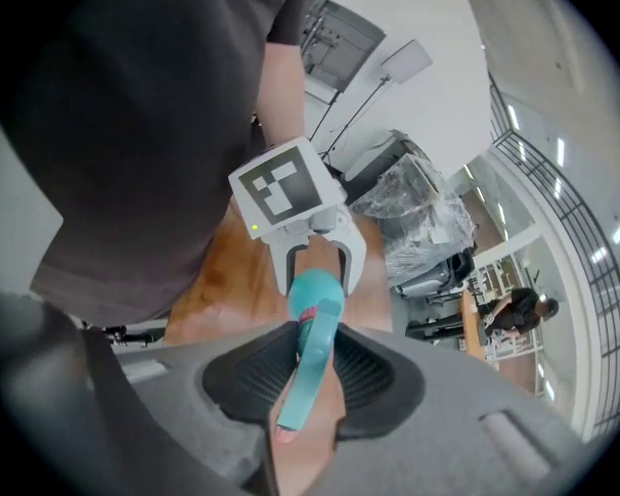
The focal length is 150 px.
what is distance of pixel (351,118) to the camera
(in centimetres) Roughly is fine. Approximately 123 centimetres
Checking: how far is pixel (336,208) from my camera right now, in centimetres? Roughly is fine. Approximately 14 centimetres
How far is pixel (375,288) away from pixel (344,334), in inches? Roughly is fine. Approximately 17 inches
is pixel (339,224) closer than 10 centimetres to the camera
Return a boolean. False
